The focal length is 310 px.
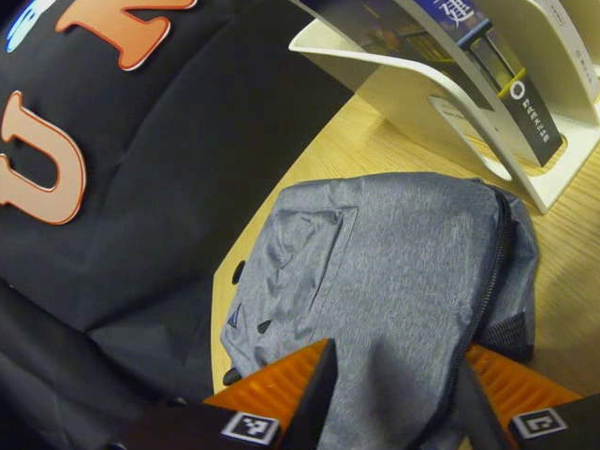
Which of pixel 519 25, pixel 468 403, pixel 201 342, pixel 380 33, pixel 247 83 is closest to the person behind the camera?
pixel 468 403

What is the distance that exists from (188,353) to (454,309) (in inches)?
35.75

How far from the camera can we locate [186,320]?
2.642 ft

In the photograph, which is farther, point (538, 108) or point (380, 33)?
point (380, 33)

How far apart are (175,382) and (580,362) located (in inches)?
41.08

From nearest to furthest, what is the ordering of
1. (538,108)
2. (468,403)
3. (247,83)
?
(468,403)
(538,108)
(247,83)

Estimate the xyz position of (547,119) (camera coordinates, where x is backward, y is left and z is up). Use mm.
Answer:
(-137, -159, 84)

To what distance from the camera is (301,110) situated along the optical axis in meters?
0.57

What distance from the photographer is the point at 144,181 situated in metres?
0.56

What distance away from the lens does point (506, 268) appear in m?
0.14

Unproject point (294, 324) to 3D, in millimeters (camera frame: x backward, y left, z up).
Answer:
(-287, 10, -112)

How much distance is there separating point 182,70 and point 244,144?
0.22 m

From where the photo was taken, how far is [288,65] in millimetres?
504

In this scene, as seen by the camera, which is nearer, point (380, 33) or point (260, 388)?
point (260, 388)

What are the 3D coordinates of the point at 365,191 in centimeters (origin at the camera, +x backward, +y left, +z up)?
(-27.4, -6.1, 3.6)

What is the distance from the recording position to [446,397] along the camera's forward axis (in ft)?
0.40

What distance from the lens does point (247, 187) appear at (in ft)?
2.13

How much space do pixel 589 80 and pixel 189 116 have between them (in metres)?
0.58

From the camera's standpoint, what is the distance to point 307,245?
325 millimetres

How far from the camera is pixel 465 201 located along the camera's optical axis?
0.554ft

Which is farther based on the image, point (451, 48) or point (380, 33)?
point (380, 33)

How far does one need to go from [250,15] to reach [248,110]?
0.22 m

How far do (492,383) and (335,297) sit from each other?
0.568ft
